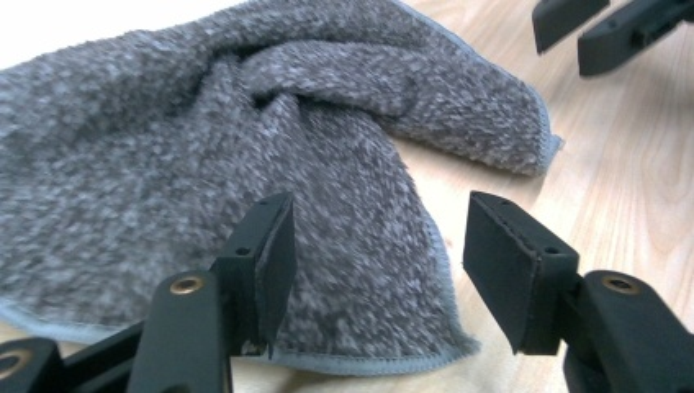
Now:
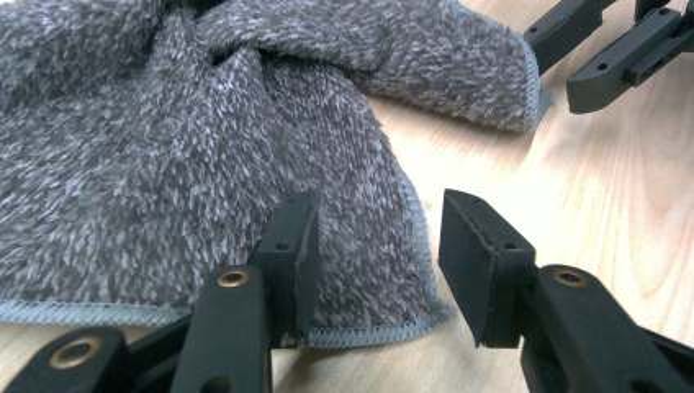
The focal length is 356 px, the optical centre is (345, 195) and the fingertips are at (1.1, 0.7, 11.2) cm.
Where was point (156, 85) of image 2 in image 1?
[204, 126]
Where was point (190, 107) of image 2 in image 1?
[240, 150]
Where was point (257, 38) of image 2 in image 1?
[297, 86]
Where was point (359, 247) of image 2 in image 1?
[388, 282]
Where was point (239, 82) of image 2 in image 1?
[283, 128]
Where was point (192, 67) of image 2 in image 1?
[237, 110]
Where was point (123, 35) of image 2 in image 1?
[177, 80]
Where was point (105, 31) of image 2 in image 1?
[162, 77]
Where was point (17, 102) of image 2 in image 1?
[79, 138]
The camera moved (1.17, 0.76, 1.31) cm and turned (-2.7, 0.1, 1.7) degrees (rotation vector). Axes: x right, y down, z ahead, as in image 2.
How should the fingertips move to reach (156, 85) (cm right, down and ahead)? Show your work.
In image 1: (204, 126)
Lens distortion: small
With the camera's turn undone = (204, 126) rotated by (2.7, -0.1, -1.7) degrees = (200, 113)
Disparity in x = 200 − 156 = 44 px
Pixels from centre = 200 − 345 = -145 px
Depth = (focal length × move right − pixels from centre × move ahead) ÷ disparity = (356 × 1.17 − (-145) × 1.31) ÷ 44 = (416.52 − (-189.95)) ÷ 44 = 606.47 ÷ 44 = 13.8 cm
Right of the camera = (x − centre x) × depth ÷ focal length = (156 − 345) × 13.8 ÷ 356 = -7.3 cm
Down from the camera = (y − centre y) × depth ÷ focal length = (85 − 195) × 13.8 ÷ 356 = -4.3 cm
From the fingertips = (right, down, depth) − fingertips = (-7.3, -4.3, 13.8) − (1.1, 0.7, 11.2) = (-8.4, -5.0, 2.6) cm
Between the fingers? no
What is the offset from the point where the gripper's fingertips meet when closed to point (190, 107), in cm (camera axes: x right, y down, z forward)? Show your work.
In image 1: (240, 150)
Lens distortion: small
With the camera's turn undone = (240, 150) rotated by (2.7, -0.1, -1.7) degrees = (237, 136)
Disparity in x = 237 − 190 = 47 px
Pixels from centre = 237 − 345 = -108 px
Depth = (focal length × move right − pixels from centre × move ahead) ÷ disparity = (356 × 1.17 − (-108) × 1.31) ÷ 47 = (416.52 − (-141.48)) ÷ 47 = 558 ÷ 47 = 11.9 cm
Right of the camera = (x − centre x) × depth ÷ focal length = (190 − 345) × 11.9 ÷ 356 = -5.2 cm
Down from the camera = (y − centre y) × depth ÷ focal length = (107 − 195) × 11.9 ÷ 356 = -2.9 cm
From the fingertips = (right, down, depth) − fingertips = (-5.2, -2.9, 11.9) − (1.1, 0.7, 11.2) = (-6.3, -3.6, 0.7) cm
Between the fingers? no
